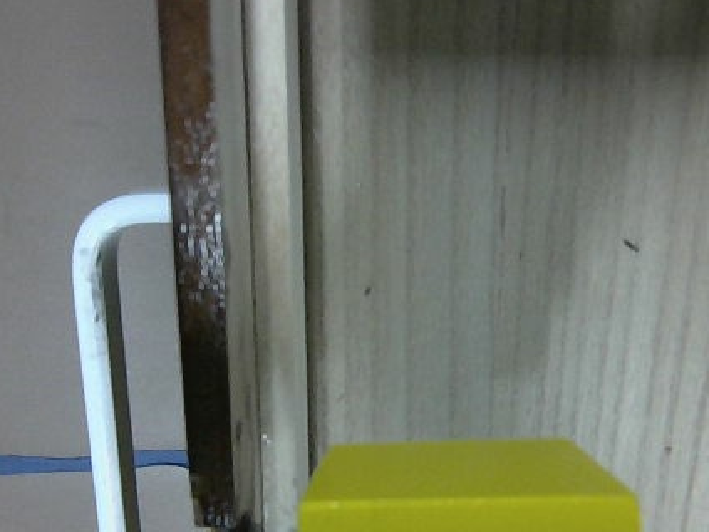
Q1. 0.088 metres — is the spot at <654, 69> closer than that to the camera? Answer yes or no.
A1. no

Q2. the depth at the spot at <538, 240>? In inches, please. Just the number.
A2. 8.6

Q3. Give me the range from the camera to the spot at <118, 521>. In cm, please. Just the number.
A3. 20.7

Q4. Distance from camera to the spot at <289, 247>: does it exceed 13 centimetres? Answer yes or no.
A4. yes

